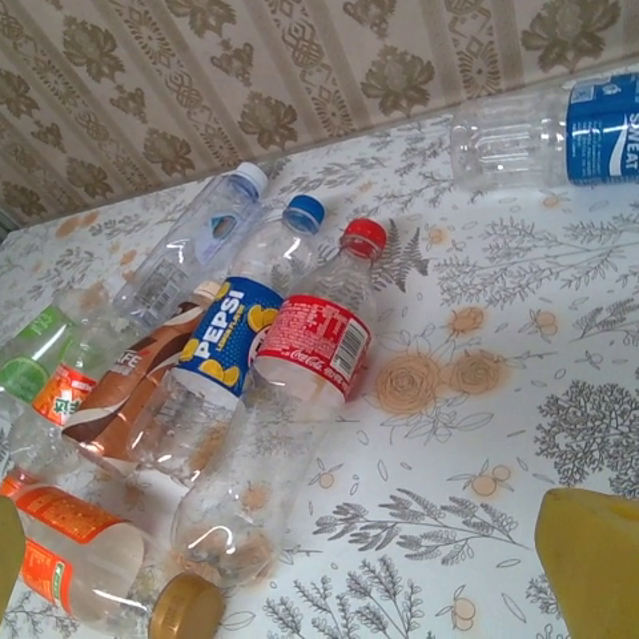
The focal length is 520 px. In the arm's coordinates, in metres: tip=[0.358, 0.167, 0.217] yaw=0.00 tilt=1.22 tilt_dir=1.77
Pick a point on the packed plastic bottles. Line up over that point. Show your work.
Packed plastic bottles: pixel (229, 340)
Spot straight below the gripper: below the picture
Error right in the picture ≈ -0.104 m
Error up in the picture ≈ 0.182 m
Picture right, in the arm's axes = (cos(yaw), sin(yaw)) = (cos(0.00), sin(0.00)) = (1.000, 0.000)
Picture up, in the arm's axes = (-sin(yaw), cos(yaw)) = (0.000, 1.000)
Move = error right · picture right + error up · picture up = -0.104 · (1.000, 0.000) + 0.182 · (0.000, 1.000) = (-0.104, 0.182) m
Target = tip + move = (0.358, 0.167) + (-0.104, 0.182) = (0.254, 0.349) m
Distance to move = √((-0.104)² + 0.182²) = 0.210 m
Already lined up (within 0.02 m)? 0.210 ≥ 0.02, so no
